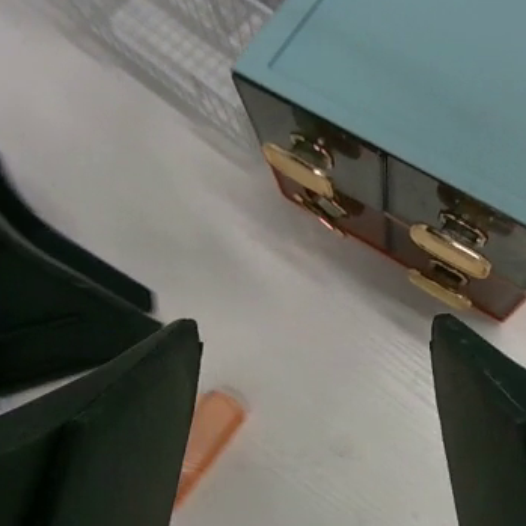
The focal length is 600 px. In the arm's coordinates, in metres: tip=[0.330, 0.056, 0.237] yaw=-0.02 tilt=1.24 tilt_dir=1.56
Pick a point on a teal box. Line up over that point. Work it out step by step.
Teal box: pixel (486, 38)
Where the gripper would land: (345, 416)
Offset right in the picture ≈ 0.069 m
Offset up in the picture ≈ 0.142 m
Picture right, in the arm's axes = (cos(yaw), sin(yaw)) = (cos(-0.02), sin(-0.02)) = (1.000, -0.020)
Picture up, in the arm's axes = (-sin(yaw), cos(yaw)) = (0.020, 1.000)
Move = offset right · picture right + offset up · picture up = 0.069 · (1.000, -0.020) + 0.142 · (0.020, 1.000) = (0.072, 0.141) m
Goal = tip + move = (0.330, 0.056) + (0.072, 0.141) = (0.402, 0.197) m
Distance to move = √(0.072² + 0.141²) = 0.158 m
Lined up already (within 0.02 m)? 0.158 ≥ 0.02, so no
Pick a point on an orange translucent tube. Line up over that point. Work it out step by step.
Orange translucent tube: pixel (217, 418)
Where the gripper would land: (345, 416)
Offset right in the picture ≈ -0.074 m
Offset up in the picture ≈ 0.000 m
Picture right, in the arm's axes = (cos(yaw), sin(yaw)) = (cos(-0.02), sin(-0.02)) = (1.000, -0.020)
Picture up, in the arm's axes = (-sin(yaw), cos(yaw)) = (0.020, 1.000)
Move = offset right · picture right + offset up · picture up = -0.074 · (1.000, -0.020) + 0.000 · (0.020, 1.000) = (-0.074, 0.001) m
Goal = tip + move = (0.330, 0.056) + (-0.074, 0.001) = (0.256, 0.057) m
Distance to move = √((-0.074)² + 0.001²) = 0.074 m
Lined up already (within 0.02 m)? 0.074 ≥ 0.02, so no
